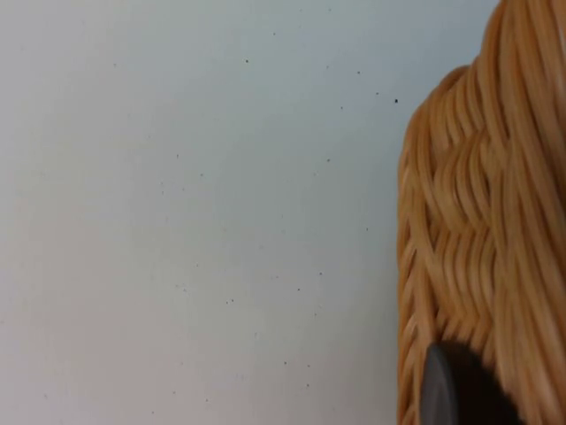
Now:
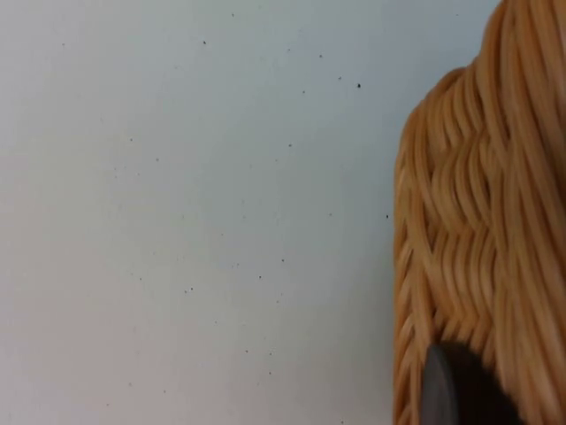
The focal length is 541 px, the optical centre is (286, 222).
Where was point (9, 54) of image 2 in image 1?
[64, 73]
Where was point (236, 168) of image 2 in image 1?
[277, 183]
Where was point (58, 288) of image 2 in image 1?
[109, 298]
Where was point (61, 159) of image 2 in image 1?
[112, 174]
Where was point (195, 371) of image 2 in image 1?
[236, 381]
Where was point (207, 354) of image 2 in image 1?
[248, 365]
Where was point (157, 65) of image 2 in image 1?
[203, 84]
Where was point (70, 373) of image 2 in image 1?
[118, 380]
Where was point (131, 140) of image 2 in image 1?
[177, 155]
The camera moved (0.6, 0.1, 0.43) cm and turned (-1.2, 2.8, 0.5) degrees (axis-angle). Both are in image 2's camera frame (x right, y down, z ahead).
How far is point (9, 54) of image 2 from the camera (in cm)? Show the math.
Same point in image 1: (64, 73)
Lens distortion: small
Corrected for the turn = (64, 73) rotated by (1.2, -2.8, -0.5) degrees = (30, 59)
Disparity in x = 30 - 9 = 21 px
Pixels from centre = 30 - 286 = -256 px
Depth = (focal length * move right - pixels from centre * move ahead) / disparity = (541 * 0.6 - (-256) * 0.43) / 21 = (324.6 - (-110.08)) / 21 = 434.68 / 21 = 20.7 cm
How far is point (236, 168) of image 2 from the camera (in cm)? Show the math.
Same point in image 1: (277, 183)
Lens distortion: small
Corrected for the turn = (277, 183) rotated by (1.2, -2.8, -0.5) degrees = (250, 172)
Disparity in x = 250 - 236 = 14 px
Pixels from centre = 250 - 286 = -36 px
Depth = (focal length * move right - pixels from centre * move ahead) / disparity = (541 * 0.6 - (-36) * 0.43) / 14 = (324.6 - (-15.48)) / 14 = 340.08 / 14 = 24.3 cm
